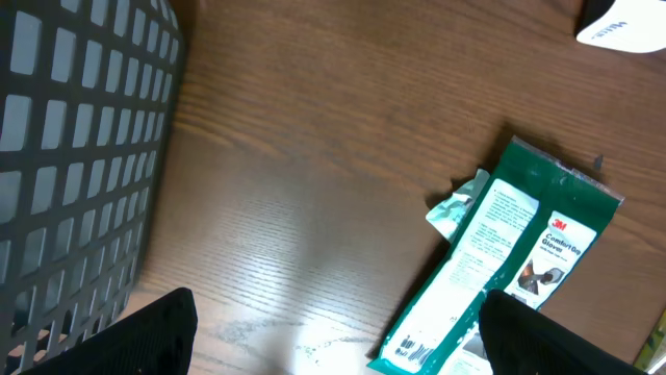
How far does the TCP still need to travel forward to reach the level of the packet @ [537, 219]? 22.0 centimeters more.
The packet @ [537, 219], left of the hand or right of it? Should be right.
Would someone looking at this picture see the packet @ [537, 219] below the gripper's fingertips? No.
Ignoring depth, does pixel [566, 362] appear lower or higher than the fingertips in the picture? In the picture, pixel [566, 362] appears lower than the fingertips.
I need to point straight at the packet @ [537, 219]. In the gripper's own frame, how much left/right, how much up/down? The gripper should go 20.5 centimeters to the right and 10.5 centimeters down.
